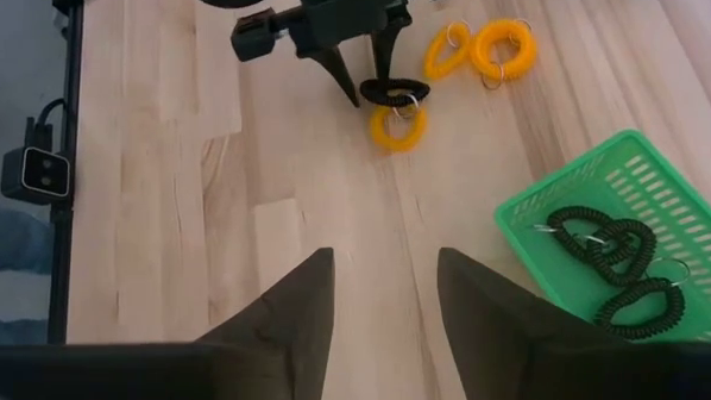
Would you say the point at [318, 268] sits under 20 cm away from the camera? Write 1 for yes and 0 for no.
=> 1
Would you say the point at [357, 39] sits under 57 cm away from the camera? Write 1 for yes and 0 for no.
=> 1
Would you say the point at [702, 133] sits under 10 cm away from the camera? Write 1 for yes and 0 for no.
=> 0
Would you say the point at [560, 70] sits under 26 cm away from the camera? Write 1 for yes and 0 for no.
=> 0
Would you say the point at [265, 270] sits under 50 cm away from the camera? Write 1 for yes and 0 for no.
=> 1
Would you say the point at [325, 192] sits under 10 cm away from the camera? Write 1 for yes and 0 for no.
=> 0
